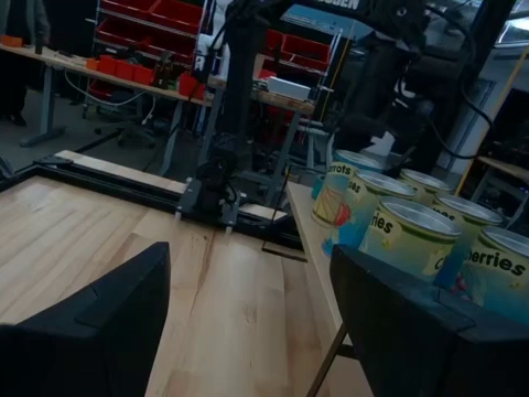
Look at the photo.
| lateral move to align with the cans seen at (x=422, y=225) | Right by 15.2 centimetres. |
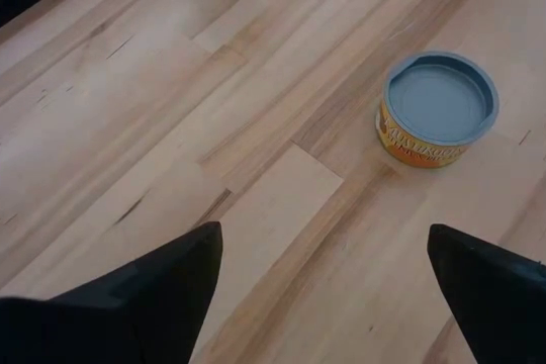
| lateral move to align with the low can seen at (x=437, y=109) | Right by 6.8 centimetres. |
